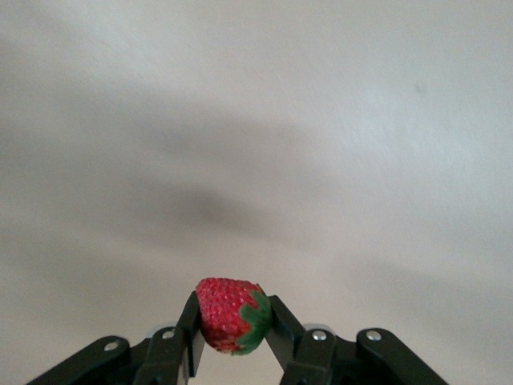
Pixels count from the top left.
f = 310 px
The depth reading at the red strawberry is 128 mm.
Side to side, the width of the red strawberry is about 30 mm.
